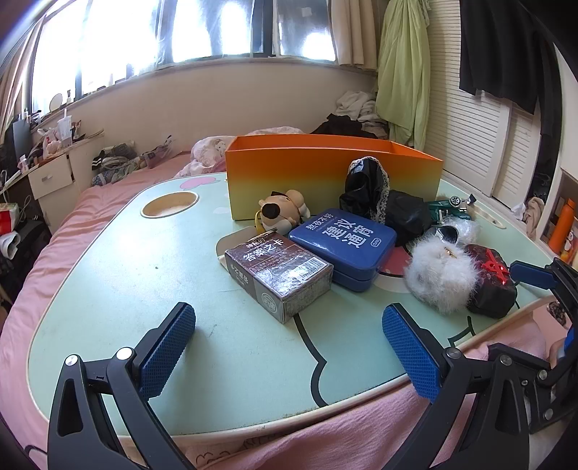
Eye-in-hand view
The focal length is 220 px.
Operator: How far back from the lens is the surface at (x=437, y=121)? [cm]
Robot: That's 84.4 cm.
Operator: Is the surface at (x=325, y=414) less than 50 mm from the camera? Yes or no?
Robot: No
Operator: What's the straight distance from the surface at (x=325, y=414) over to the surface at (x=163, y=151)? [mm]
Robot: I get 1345 mm.
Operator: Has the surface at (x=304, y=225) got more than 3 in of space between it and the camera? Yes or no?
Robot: Yes
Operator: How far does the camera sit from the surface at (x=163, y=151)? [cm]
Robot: I'd say 105.2 cm.
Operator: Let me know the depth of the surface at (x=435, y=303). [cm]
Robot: I'd say 11.2 cm.
